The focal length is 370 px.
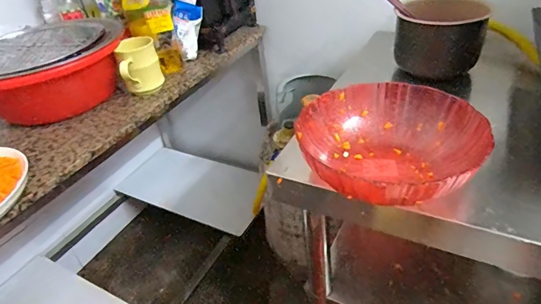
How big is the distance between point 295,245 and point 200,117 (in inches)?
30.42

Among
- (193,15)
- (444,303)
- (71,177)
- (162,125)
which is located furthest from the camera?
(162,125)

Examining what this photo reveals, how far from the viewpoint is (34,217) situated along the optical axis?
125.4 centimetres

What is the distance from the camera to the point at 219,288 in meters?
1.243

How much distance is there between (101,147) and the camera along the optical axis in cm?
66.7

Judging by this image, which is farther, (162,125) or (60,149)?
(162,125)

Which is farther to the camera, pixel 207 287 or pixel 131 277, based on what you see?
pixel 131 277

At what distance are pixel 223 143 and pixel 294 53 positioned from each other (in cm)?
64.0

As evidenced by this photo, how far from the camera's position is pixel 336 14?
115.0 centimetres

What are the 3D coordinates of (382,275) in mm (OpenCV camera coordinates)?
(236, 262, 775)

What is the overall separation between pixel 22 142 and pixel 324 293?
65.7 cm

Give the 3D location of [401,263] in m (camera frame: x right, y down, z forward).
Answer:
(0.275, 0.234, 0.772)

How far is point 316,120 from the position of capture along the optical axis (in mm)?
552

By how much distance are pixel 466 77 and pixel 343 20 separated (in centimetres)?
54.4

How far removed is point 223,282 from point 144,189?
1.810ft

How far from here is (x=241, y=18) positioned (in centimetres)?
106.3

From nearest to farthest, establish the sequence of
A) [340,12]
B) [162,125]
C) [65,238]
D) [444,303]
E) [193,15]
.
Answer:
[444,303], [193,15], [340,12], [65,238], [162,125]

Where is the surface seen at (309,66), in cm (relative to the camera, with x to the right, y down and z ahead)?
(13.2, -29.1, 124.7)

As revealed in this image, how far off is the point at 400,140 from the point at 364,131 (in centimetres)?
5.7

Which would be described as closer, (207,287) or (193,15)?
(193,15)

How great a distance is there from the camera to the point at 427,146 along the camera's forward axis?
53.9cm

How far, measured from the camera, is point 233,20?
1.047m

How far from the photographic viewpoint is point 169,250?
138.7 centimetres
